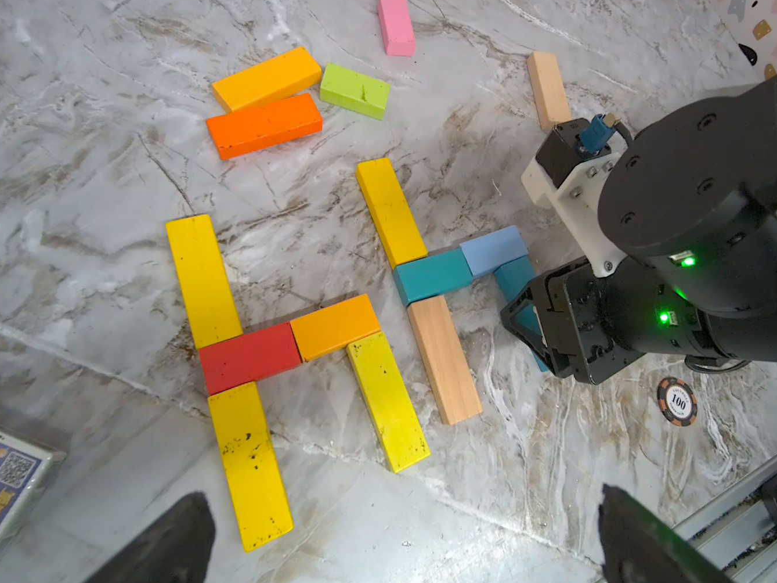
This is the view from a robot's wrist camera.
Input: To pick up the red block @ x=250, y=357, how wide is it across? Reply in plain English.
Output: The red block @ x=250, y=357 is approximately 3.0 cm in width.
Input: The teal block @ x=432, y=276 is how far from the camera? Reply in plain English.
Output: From the viewpoint of this photo, the teal block @ x=432, y=276 is 31.5 cm away.
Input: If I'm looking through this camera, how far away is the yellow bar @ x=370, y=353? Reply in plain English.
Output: Looking through the camera, the yellow bar @ x=370, y=353 is about 28.4 cm away.
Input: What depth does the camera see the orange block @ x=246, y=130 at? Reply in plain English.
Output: From where the picture was taken, the orange block @ x=246, y=130 is about 31.5 cm away.
